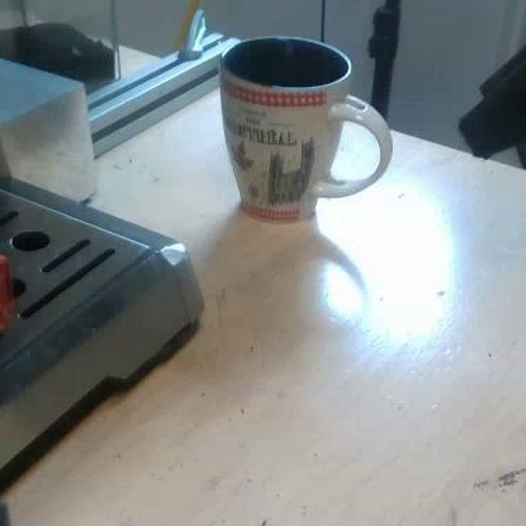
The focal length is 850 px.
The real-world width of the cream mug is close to nine centimetres.
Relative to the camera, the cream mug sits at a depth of fifty centimetres.
